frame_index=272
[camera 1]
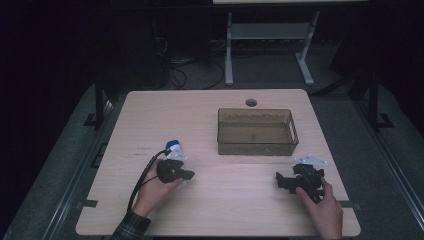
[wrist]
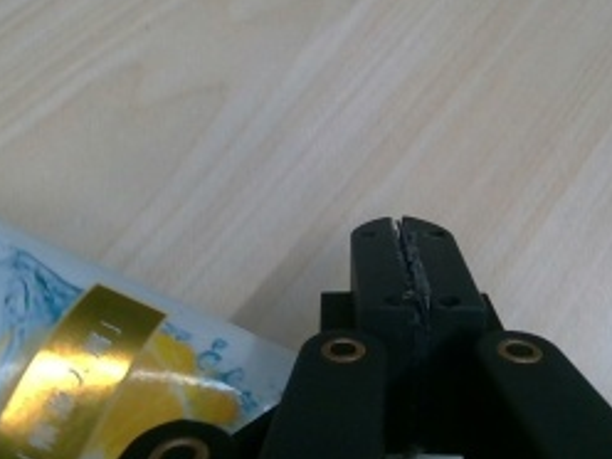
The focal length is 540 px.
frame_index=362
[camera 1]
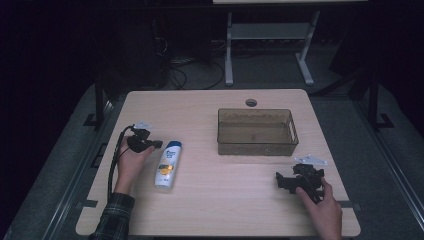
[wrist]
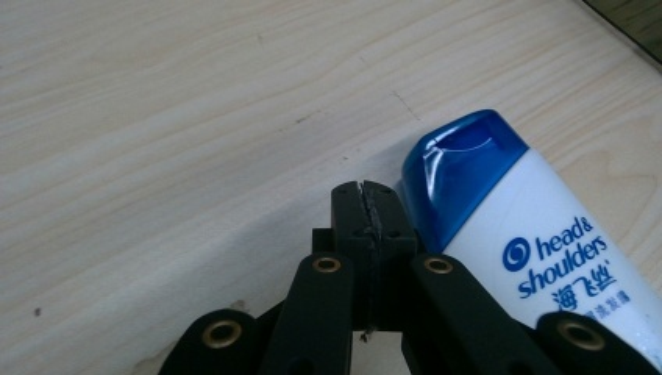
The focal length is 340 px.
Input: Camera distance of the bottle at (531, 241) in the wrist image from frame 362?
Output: 3.9 inches
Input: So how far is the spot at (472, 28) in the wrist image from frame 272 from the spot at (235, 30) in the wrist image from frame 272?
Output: 2.7 inches
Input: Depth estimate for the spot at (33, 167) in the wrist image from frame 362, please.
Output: 5.1 inches
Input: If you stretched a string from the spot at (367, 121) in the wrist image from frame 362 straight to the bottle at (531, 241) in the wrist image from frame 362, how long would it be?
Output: 3.3 inches
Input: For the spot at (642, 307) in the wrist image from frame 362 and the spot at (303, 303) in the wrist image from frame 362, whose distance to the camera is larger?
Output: the spot at (642, 307) in the wrist image from frame 362
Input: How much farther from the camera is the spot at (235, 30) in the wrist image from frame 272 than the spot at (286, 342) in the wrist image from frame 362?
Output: 4.0 inches
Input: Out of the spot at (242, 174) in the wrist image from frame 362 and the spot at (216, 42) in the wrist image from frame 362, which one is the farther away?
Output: the spot at (216, 42) in the wrist image from frame 362
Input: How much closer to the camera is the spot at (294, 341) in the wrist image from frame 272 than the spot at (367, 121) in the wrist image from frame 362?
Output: 1.2 inches
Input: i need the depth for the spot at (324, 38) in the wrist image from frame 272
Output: 6.0 inches
